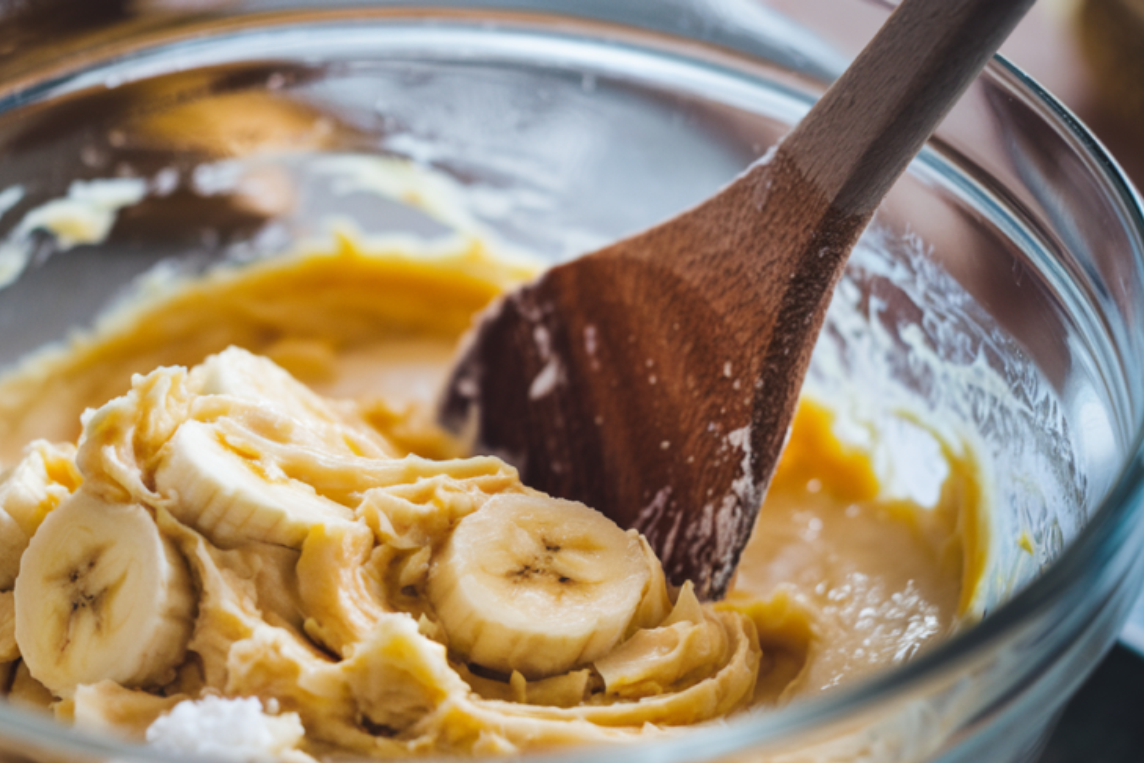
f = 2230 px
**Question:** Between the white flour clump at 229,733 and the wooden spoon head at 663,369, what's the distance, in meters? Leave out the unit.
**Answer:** 0.107

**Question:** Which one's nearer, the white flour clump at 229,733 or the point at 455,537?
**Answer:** white flour clump at 229,733

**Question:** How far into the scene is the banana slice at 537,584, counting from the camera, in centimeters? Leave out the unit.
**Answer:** 31.5

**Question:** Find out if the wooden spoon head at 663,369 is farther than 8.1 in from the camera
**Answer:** yep

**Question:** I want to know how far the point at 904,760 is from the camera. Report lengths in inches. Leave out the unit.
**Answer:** 10.3

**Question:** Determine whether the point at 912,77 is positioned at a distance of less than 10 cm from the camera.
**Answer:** nope

